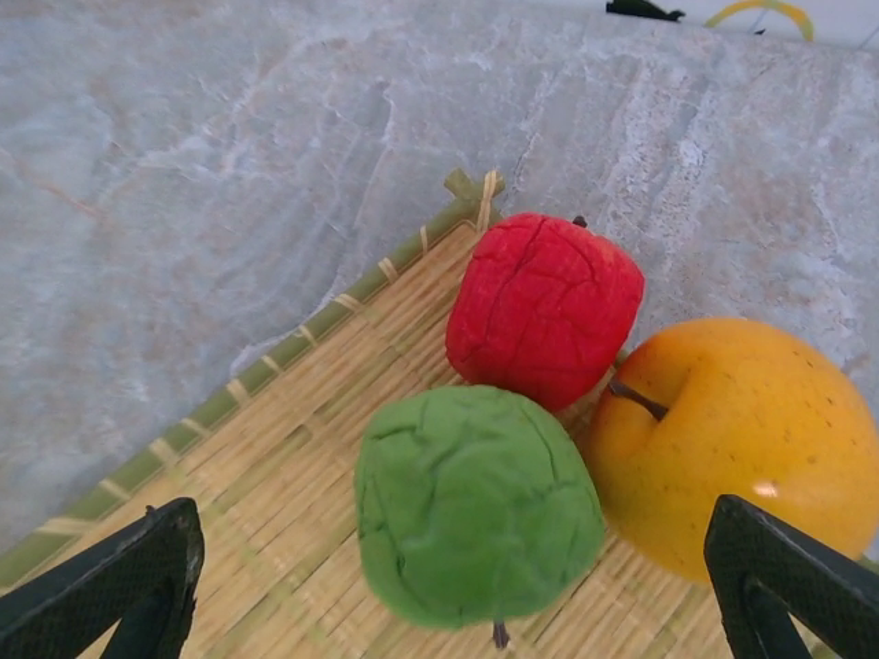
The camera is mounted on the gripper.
**Question:** From where this photo was taken, how far away is the mat near (275, 453)?
**Answer:** The z-distance from the camera to the mat near (275, 453) is 0.182 m.

**Question:** Estimate depth: the orange fruit near (736, 440).
**Answer:** Seen from the camera, the orange fruit near (736, 440) lies at a depth of 0.132 m.

**Question:** How wide is the green fruit near (474, 501), for grasping purposes?
**Answer:** The physical width of the green fruit near (474, 501) comes out to 0.062 m.

**Question:** depth of the red fruit near (544, 309)
**Answer:** The camera sees the red fruit near (544, 309) at a depth of 0.154 m.

**Question:** The green fruit near (474, 501) and the tabletop near (206, 179): which is further from the camera?
**Answer:** Between the tabletop near (206, 179) and the green fruit near (474, 501), the one that lies farther from the camera is the tabletop.

